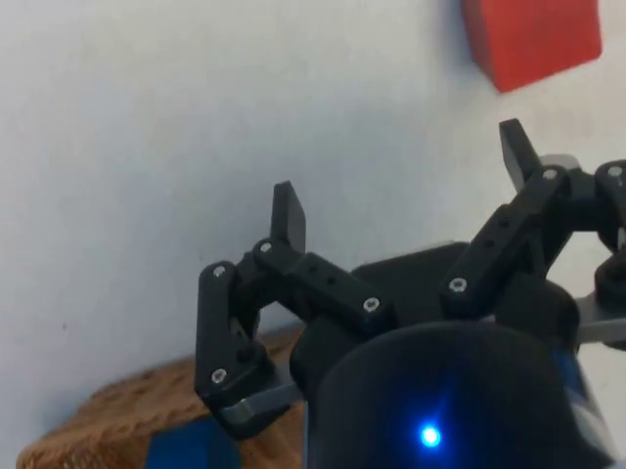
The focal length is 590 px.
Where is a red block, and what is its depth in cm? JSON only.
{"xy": [524, 41], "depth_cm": 25.8}
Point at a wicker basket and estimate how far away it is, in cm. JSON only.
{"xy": [110, 430], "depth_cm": 37.5}
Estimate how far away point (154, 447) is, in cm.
43.3
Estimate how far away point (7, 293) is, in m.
0.389
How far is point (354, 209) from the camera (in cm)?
36.2
